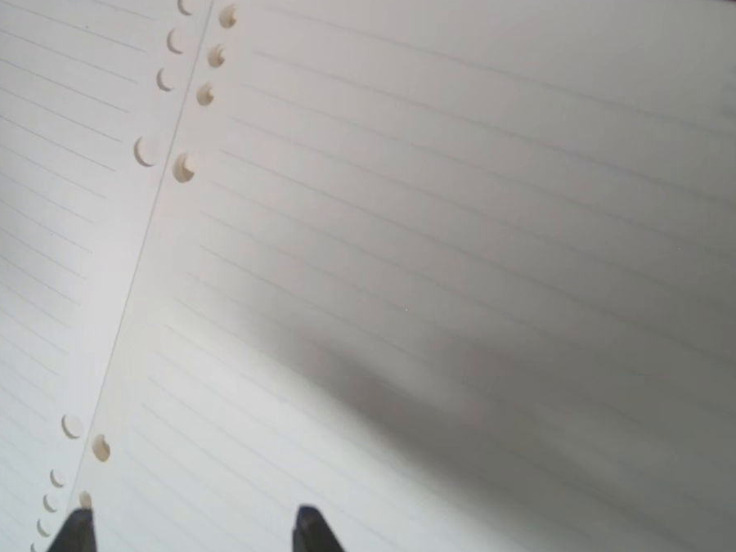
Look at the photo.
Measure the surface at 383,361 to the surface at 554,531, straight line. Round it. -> About 5 cm.
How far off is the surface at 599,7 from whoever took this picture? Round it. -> About 12 cm.
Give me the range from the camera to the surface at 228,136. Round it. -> About 14 cm.
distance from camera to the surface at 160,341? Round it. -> About 15 cm.
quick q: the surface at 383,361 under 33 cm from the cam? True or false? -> True.
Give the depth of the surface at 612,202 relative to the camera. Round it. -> About 12 cm.
